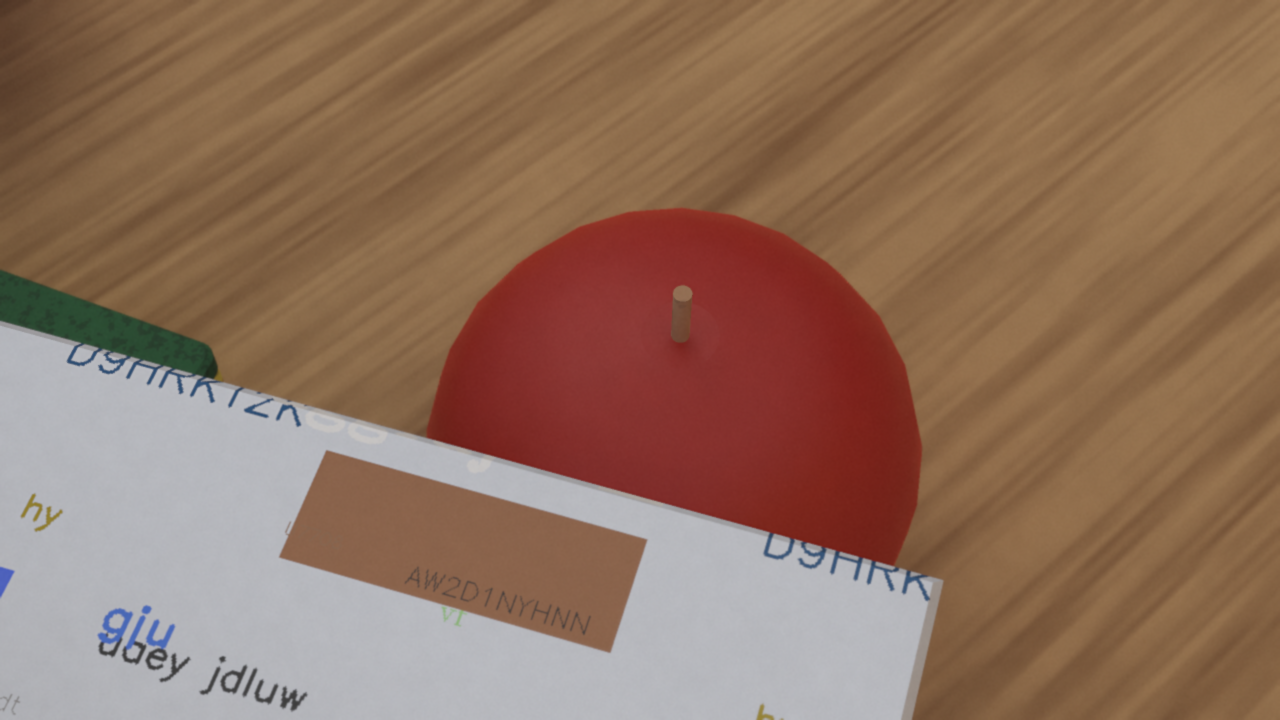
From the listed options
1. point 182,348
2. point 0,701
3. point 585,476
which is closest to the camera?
point 0,701

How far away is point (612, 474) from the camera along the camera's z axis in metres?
0.232

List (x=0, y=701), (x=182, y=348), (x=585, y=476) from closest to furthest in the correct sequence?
1. (x=0, y=701)
2. (x=585, y=476)
3. (x=182, y=348)

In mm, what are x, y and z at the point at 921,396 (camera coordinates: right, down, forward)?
(50, 6, 312)

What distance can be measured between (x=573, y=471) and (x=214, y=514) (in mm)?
100

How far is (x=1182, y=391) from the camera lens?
313 millimetres

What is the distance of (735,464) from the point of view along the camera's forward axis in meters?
0.232

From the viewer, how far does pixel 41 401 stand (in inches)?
5.56

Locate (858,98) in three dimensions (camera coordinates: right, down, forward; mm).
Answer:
(43, -51, 346)

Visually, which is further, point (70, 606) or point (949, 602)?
point (949, 602)

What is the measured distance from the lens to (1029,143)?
13.42 inches

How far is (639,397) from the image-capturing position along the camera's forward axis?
0.234 m

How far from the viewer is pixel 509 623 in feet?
0.433

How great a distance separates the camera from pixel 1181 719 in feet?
0.924

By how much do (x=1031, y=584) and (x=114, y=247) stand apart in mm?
175

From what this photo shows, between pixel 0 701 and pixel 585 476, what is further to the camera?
pixel 585 476

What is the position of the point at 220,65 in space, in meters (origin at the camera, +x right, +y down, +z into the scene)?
(-0.083, -0.058, 0.349)

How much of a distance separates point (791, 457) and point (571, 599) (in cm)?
10.4

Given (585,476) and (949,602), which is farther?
(949,602)

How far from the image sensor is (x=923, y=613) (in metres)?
0.133

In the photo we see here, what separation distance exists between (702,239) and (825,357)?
2.5cm

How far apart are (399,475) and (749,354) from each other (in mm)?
105

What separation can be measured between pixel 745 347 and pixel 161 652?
0.120m
